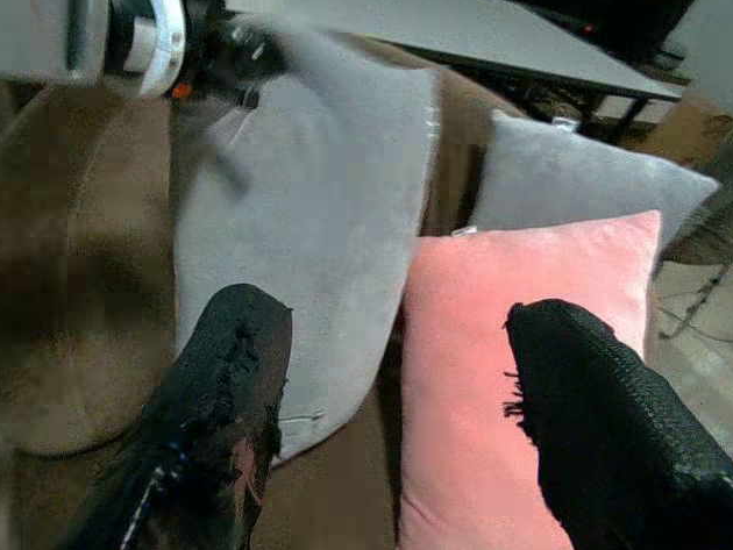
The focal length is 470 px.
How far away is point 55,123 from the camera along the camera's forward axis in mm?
436

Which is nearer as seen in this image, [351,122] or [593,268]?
[351,122]

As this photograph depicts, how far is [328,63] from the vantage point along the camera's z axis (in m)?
0.34

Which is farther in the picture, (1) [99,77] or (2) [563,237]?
(2) [563,237]

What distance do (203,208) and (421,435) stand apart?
0.932 feet

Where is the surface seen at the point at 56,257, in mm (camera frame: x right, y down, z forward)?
(-273, -15, 416)

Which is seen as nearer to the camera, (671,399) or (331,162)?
(671,399)

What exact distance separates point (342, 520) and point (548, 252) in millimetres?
343

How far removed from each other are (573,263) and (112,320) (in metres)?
0.47

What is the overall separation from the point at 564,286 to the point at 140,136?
17.96 inches

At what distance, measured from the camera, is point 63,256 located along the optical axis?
0.42 metres

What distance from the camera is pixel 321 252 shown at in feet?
1.30

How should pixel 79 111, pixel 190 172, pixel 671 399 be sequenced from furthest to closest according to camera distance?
pixel 79 111
pixel 190 172
pixel 671 399

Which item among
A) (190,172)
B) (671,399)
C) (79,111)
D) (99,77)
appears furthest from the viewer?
(79,111)

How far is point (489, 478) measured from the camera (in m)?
0.43

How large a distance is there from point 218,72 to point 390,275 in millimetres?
226

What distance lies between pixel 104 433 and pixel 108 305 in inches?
5.46

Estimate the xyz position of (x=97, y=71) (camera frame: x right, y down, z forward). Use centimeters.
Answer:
(-13.6, -10.3, 23.8)

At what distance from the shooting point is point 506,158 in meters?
0.60

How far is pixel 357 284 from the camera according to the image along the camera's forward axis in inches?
16.61

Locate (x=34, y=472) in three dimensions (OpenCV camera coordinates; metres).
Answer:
(-0.319, 0.190, 0.459)

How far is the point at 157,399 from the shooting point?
64mm

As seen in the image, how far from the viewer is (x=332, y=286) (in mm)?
410
